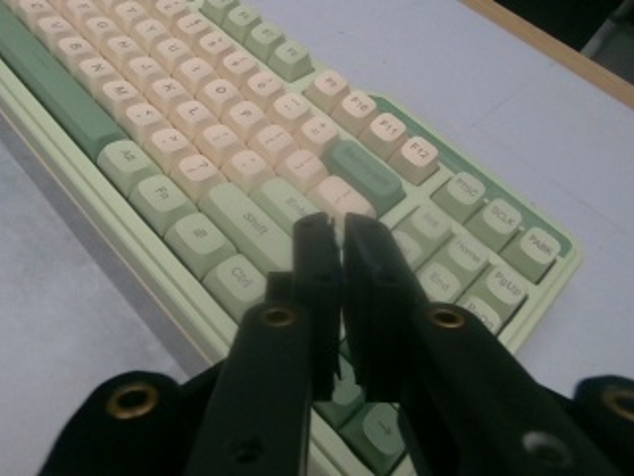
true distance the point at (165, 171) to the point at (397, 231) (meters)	0.099
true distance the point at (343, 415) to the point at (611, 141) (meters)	0.304
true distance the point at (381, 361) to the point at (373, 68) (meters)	0.266
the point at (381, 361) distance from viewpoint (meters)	0.078
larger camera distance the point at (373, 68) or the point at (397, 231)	point at (373, 68)
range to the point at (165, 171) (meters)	0.175
